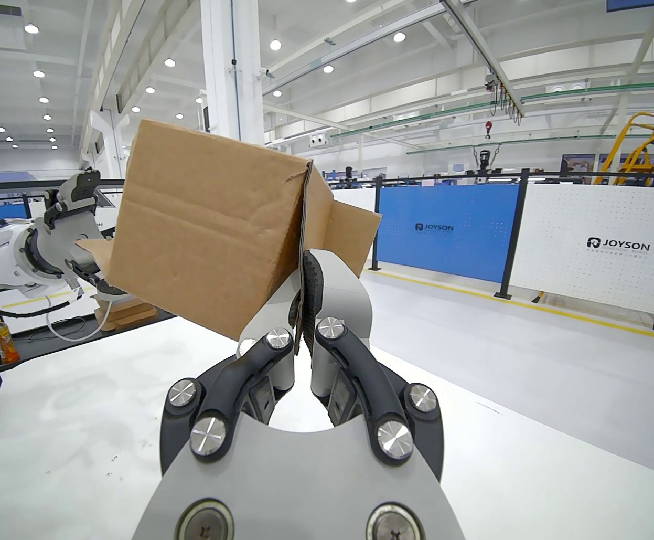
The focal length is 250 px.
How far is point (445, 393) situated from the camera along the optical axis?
1.306 ft

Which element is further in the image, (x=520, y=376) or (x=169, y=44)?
(x=169, y=44)

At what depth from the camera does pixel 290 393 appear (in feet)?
1.28

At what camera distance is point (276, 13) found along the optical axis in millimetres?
3331

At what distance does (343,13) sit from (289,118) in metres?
2.41

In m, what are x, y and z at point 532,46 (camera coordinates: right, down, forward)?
(3.001, -3.238, 3.546)

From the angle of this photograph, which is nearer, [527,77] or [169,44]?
[169,44]

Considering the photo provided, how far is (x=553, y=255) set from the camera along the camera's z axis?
223.3cm

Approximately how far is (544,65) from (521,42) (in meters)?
0.71

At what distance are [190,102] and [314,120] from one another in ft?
8.35

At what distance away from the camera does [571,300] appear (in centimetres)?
231.8

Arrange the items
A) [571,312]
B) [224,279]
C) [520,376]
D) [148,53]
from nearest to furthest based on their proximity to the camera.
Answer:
[224,279] → [520,376] → [571,312] → [148,53]

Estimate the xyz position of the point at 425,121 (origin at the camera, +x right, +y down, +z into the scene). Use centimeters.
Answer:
(192.6, -296.0, 517.0)

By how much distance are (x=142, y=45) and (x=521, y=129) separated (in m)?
6.93

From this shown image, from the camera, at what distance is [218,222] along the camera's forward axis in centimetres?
11.1

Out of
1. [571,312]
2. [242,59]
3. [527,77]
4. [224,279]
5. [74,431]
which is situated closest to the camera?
[224,279]

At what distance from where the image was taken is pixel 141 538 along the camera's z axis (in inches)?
1.82

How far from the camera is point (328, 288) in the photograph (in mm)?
98

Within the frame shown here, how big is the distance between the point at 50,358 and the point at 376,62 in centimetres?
576.5

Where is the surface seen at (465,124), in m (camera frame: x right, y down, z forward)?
(2.615, -2.753, 4.912)

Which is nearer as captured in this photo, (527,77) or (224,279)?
(224,279)

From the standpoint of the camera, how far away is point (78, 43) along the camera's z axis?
3.33m

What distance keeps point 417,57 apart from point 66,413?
598.4cm
